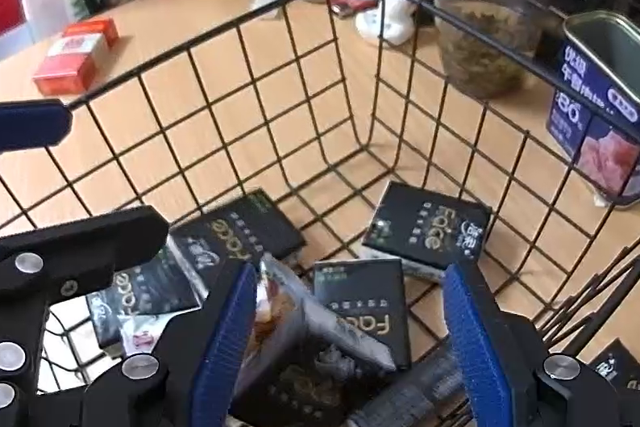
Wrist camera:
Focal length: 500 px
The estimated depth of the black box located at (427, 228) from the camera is 26.0 centimetres.
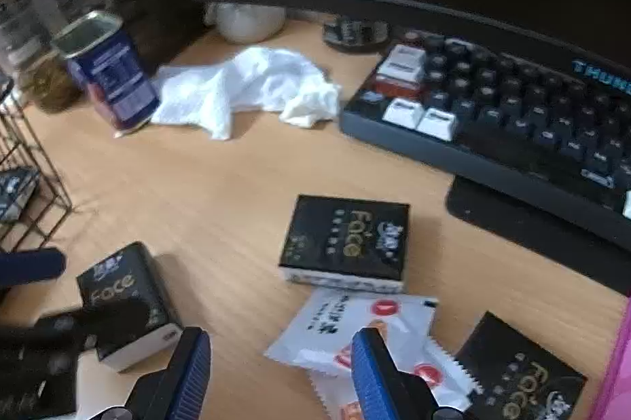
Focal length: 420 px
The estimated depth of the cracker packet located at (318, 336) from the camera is 18.2 centimetres.
